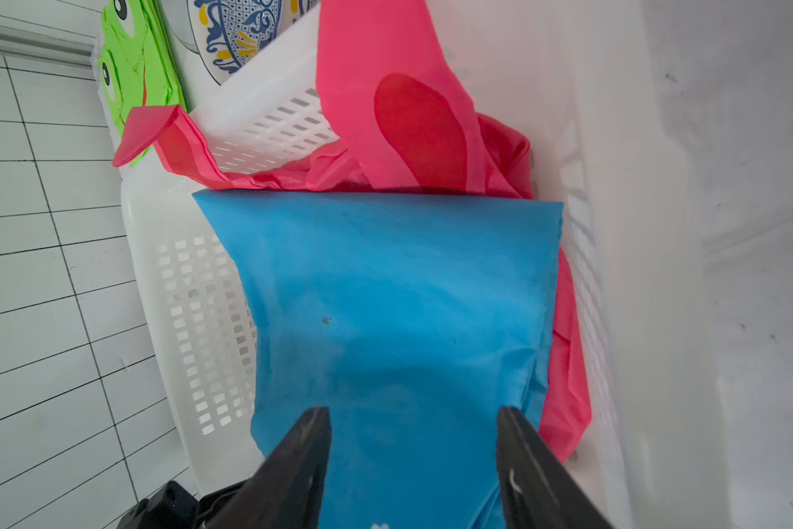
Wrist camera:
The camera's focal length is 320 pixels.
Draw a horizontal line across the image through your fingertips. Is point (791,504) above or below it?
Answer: below
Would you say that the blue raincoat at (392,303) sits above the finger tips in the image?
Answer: yes
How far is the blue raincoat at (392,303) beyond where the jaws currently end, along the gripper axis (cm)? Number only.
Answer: 6.6
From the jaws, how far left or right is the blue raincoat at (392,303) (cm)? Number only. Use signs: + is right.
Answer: -1.2
